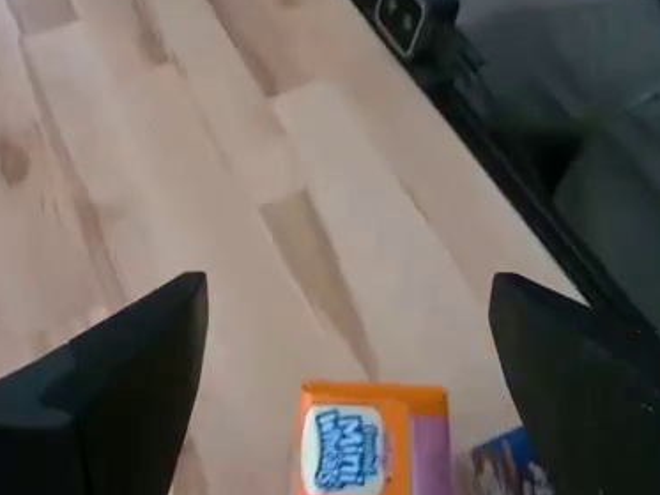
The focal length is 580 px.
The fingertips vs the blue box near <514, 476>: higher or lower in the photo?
higher
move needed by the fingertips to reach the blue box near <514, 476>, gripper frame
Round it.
right 6 cm / down 11 cm / forward 6 cm
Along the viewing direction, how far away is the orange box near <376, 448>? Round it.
approximately 15 cm
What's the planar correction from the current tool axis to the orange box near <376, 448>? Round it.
right 1 cm / down 6 cm
